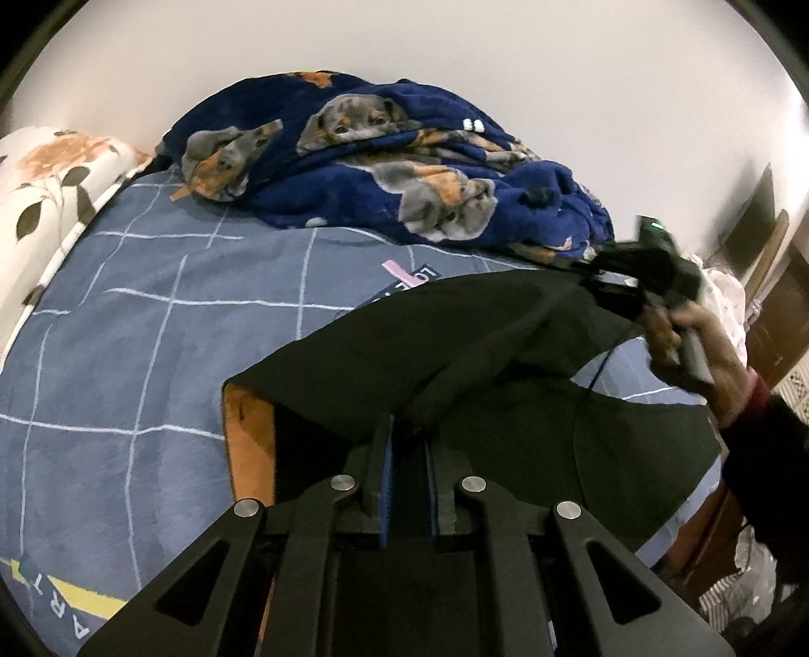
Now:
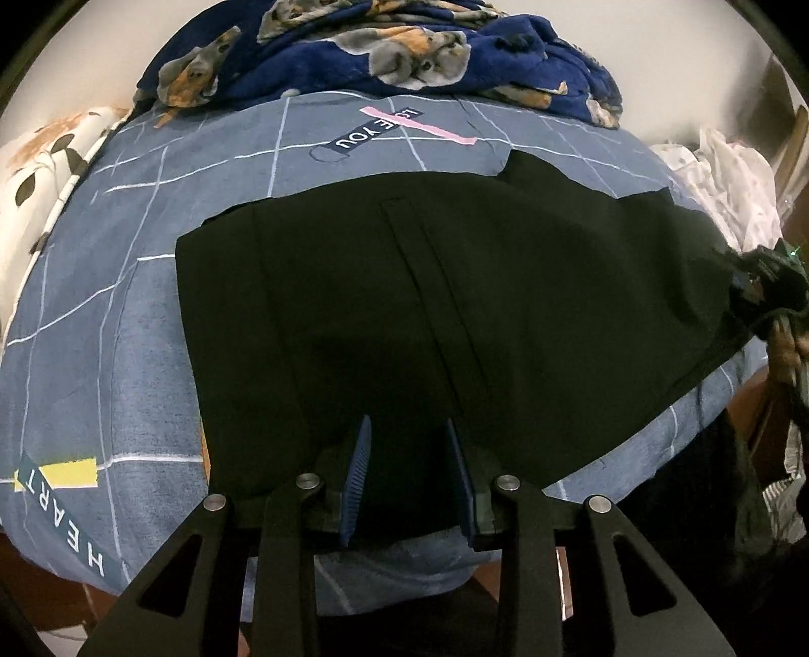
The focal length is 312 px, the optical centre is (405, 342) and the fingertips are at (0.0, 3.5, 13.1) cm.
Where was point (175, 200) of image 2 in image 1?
[192, 347]
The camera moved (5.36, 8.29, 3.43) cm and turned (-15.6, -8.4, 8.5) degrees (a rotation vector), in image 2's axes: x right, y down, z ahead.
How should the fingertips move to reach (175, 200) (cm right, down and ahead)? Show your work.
Match in image 1: (192, 347)
Lens distortion: too large to triangulate
Depth ≈ 18.6 cm
Right of the camera ≈ -19.1 cm
Down from the camera ≈ -11.8 cm
From the fingertips = (right, down, depth) − fingertips = (-19.1, -11.8, 18.6) − (0.0, 3.5, 13.1) = (-19.1, -15.3, 5.5) cm
Is that point where the fingertips would close? no
